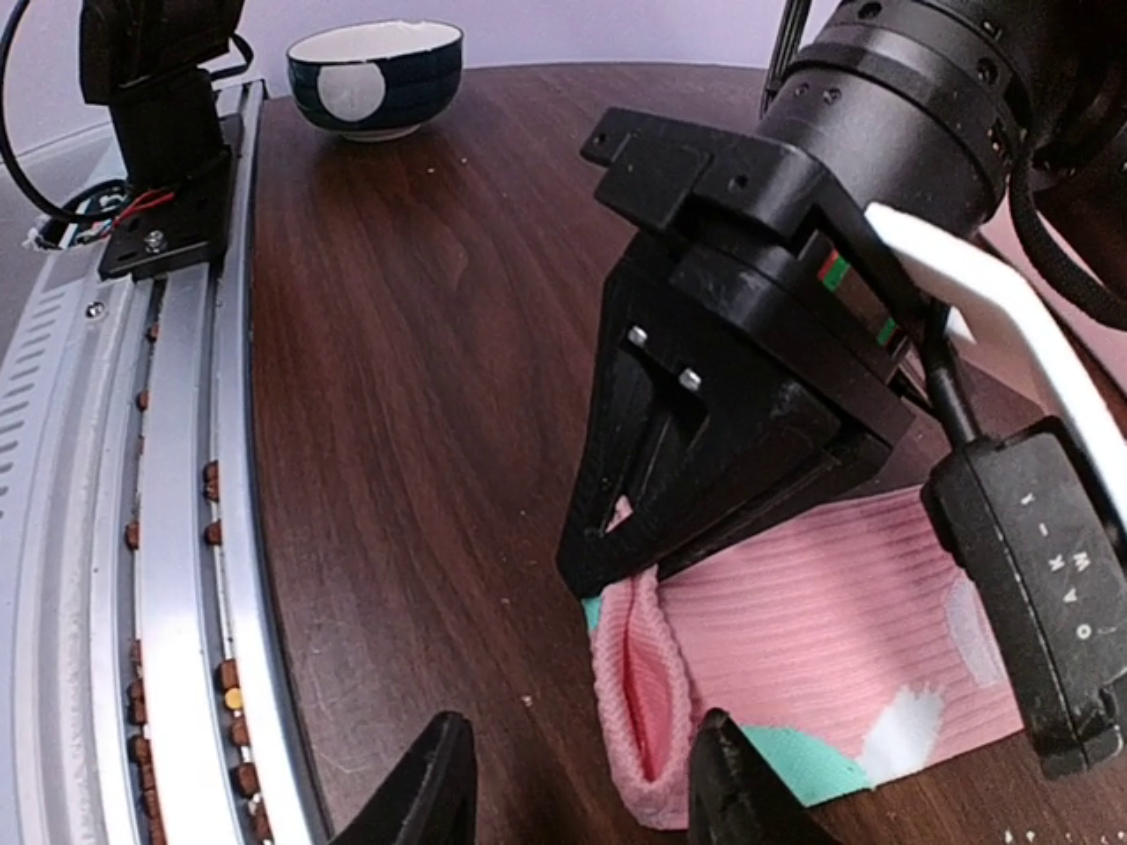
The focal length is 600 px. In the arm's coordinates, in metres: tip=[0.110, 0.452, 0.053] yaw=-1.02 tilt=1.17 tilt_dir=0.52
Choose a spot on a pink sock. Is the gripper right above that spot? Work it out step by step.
Pink sock: pixel (835, 629)
Going straight down, the gripper lands at: (567, 777)
Gap right in the picture ≈ 0.074 m
Gap up in the picture ≈ 0.035 m
Picture right, in the arm's axes = (cos(yaw), sin(yaw)) = (cos(-1.02), sin(-1.02)) = (0.523, -0.852)
Picture up, in the arm's axes = (-sin(yaw), cos(yaw)) = (0.852, 0.523)
Move = gap right × picture right + gap up × picture up = 0.074 × (0.523, -0.852) + 0.035 × (0.852, 0.523) = (0.069, -0.045) m
New position = tip + move = (0.110, 0.452) + (0.069, -0.045) = (0.179, 0.407) m
Distance to move = √(0.069² + (-0.045)²) = 0.082 m
Lined up (within 0.02 m)? 0.082 ≥ 0.02, so no
